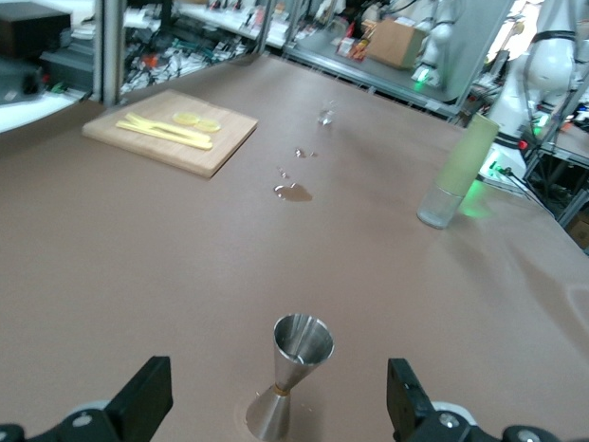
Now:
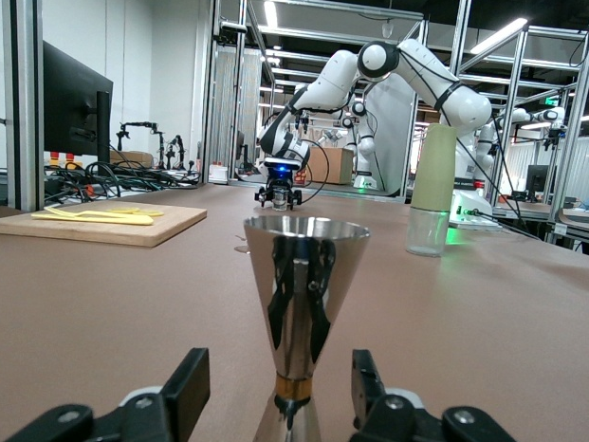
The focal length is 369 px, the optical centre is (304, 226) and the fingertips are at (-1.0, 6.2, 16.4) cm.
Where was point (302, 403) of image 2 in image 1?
[284, 395]
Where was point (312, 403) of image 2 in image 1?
[289, 395]
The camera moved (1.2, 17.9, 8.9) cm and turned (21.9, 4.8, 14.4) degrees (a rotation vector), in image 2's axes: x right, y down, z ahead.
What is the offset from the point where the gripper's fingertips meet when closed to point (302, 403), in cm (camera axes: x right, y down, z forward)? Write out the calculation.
Match in image 1: (284, 395)
Lens distortion: small
With the camera's turn undone = (284, 395) rotated by (-21.9, -4.8, -14.4) degrees = (320, 619)
Shift in y = 619 - 403 = 216 px
Pixels from centre = 619 - 226 = 393 px
Depth = (focal length × move down - pixels from centre × move ahead) / shift = (369 × 17.9 - 393 × 8.9) / 216 = (6605.1 - 3497.7) / 216 = 3107.4 / 216 = 14.4 cm
Right of the camera = (x - centre x) × depth / focal length = (302 - 304) × 14.4 / 369 = -0.1 cm
Down from the camera = (y - centre y) × depth / focal length = (403 - 226) × 14.4 / 369 = 6.9 cm
Offset = (right, down, depth) - fingertips = (-0.1, 6.9, 14.4) - (-1.0, 6.2, 16.4) = (0.9, 0.7, -2.0) cm
Is that point where the fingertips would close? yes
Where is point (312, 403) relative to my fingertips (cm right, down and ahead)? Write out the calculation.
Match in image 1: (289, 395)
Lens distortion: small
With the camera's turn undone = (289, 395) rotated by (-21.9, -4.8, -14.4) degrees = (326, 616)
Shift in y = 616 - 403 = 213 px
Pixels from centre = 616 - 226 = 390 px
Depth = (focal length × move down - pixels from centre × move ahead) / shift = (369 × 17.9 - 390 × 8.9) / 213 = (6605.1 - 3471) / 213 = 3134.1 / 213 = 14.7 cm
Right of the camera = (x - centre x) × depth / focal length = (312 - 304) × 14.7 / 369 = 0.3 cm
Down from the camera = (y - centre y) × depth / focal length = (403 - 226) × 14.7 / 369 = 7.1 cm
Offset = (right, down, depth) - fingertips = (0.3, 7.1, 14.7) - (-1.0, 6.2, 16.4) = (1.3, 0.9, -1.7) cm
Is that point where the fingertips would close? yes
